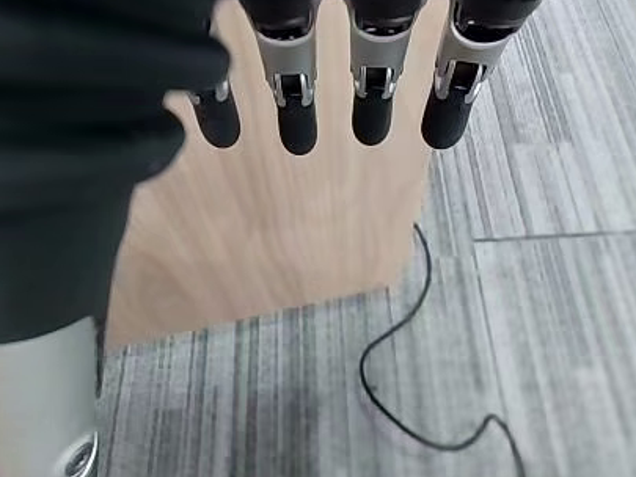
**I need the actual distance from point (409,452) to point (503,458), not the on-screen one. I need it in meters. Format: JSON**
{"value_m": 0.09}

**I need the actual distance from point (380,292) to point (462,69), not the on-screen one. I need it in meters. Format: JSON**
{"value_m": 0.49}

**I need the actual distance from point (264,306) to point (520,358), not the on-screen one. I need it in meters. Format: JSON**
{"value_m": 0.29}

**Is point (462,69) less than 0.08 m from the camera? Format: JSON**
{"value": false}

**How far does point (520,358) lie from the point of view of this shot (meters)? Format: JSON**
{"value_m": 0.58}

**Point (409,452) or point (380,292), which one's closer? Format: JSON**
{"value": "point (409,452)"}

**Tell me the depth offset from point (429,19) to point (503,458). I need it in meters. Format: JSON**
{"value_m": 0.27}

**what is distance of point (264,306) to the camera
I need it in meters. Format: JSON**
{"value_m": 0.55}

